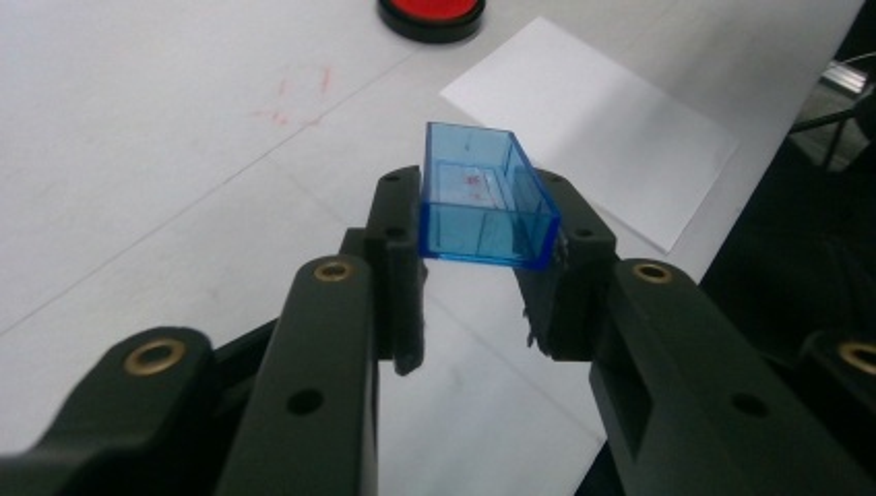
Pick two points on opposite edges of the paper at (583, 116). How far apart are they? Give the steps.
True size: about 14.6 cm
Edge pixels: (491, 56), (703, 196)
Size in the image = sqrt((703 - 491)^2 + (196 - 56)^2) = 254 px
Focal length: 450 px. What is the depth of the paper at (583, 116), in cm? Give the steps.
Distance from the camera = focal length * true size / size in the image = 450 * 14.6 / 254 = 25.9 cm
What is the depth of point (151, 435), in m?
0.048
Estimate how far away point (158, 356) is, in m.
0.062
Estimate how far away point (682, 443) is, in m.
0.055
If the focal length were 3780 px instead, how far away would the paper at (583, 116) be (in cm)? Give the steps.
Distance from the camera = focal length * true size / size in the image = 3780 * 14.6 / 254 = 217.3 cm
